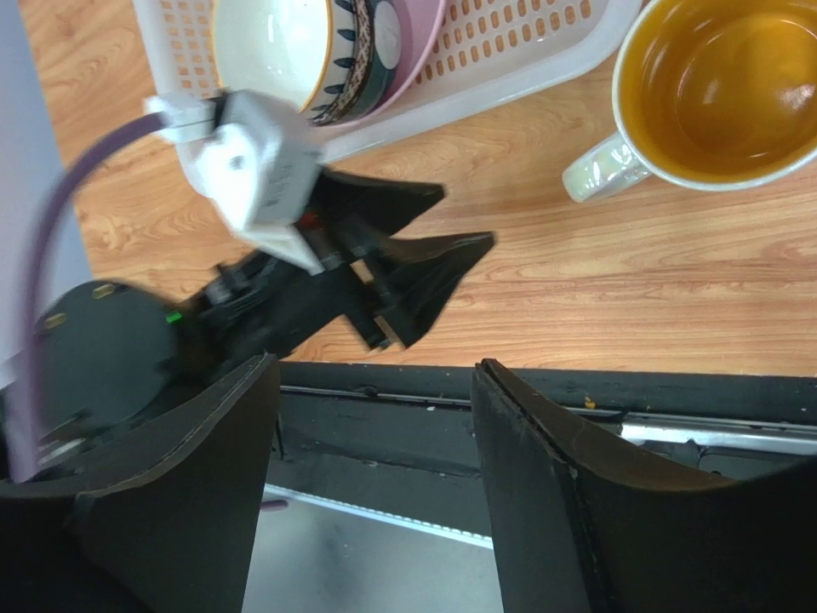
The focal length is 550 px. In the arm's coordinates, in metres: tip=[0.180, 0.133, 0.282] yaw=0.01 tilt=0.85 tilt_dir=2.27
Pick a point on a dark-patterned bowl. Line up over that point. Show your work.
Dark-patterned bowl: pixel (345, 52)
Going straight down, the gripper lands at: (617, 241)
Error right in the image ≈ -0.144 m
Error up in the image ≈ 0.116 m
Image right, in the arm's axes = (cos(yaw), sin(yaw)) = (cos(0.01), sin(0.01)) = (1.000, 0.010)
Image up, in the arm's axes = (-sin(yaw), cos(yaw)) = (-0.010, 1.000)
Move = error right × image right + error up × image up = -0.144 × (1.000, 0.010) + 0.116 × (-0.010, 1.000) = (-0.145, 0.115) m
New position = tip + move = (0.180, 0.133) + (-0.145, 0.115) = (0.035, 0.248) m
Distance to move = √((-0.145)² + 0.115²) = 0.185 m
Already lined up (within 0.02 m)? 0.185 ≥ 0.02, so no
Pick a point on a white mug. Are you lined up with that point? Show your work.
White mug: pixel (746, 89)
Going straight down, the gripper lands at: (617, 241)
Error right in the image ≈ 0.061 m
Error up in the image ≈ 0.088 m
Image right, in the arm's axes = (cos(yaw), sin(yaw)) = (cos(0.01), sin(0.01)) = (1.000, 0.010)
Image up, in the arm's axes = (-sin(yaw), cos(yaw)) = (-0.010, 1.000)
Move = error right × image right + error up × image up = 0.061 × (1.000, 0.010) + 0.088 × (-0.010, 1.000) = (0.060, 0.089) m
New position = tip + move = (0.180, 0.133) + (0.060, 0.089) = (0.240, 0.222) m
Distance to move = √(0.060² + 0.089²) = 0.107 m
Lined up (within 0.02 m)? 0.107 ≥ 0.02, so no
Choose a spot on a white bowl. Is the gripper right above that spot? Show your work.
White bowl: pixel (271, 45)
Going straight down, the gripper lands at: (617, 241)
Error right in the image ≈ -0.205 m
Error up in the image ≈ 0.127 m
Image right, in the arm's axes = (cos(yaw), sin(yaw)) = (cos(0.01), sin(0.01)) = (1.000, 0.010)
Image up, in the arm's axes = (-sin(yaw), cos(yaw)) = (-0.010, 1.000)
Move = error right × image right + error up × image up = -0.205 × (1.000, 0.010) + 0.127 × (-0.010, 1.000) = (-0.206, 0.125) m
New position = tip + move = (0.180, 0.133) + (-0.206, 0.125) = (-0.026, 0.258) m
Distance to move = √((-0.206)² + 0.125²) = 0.241 m
Lined up (within 0.02 m)? 0.241 ≥ 0.02, so no
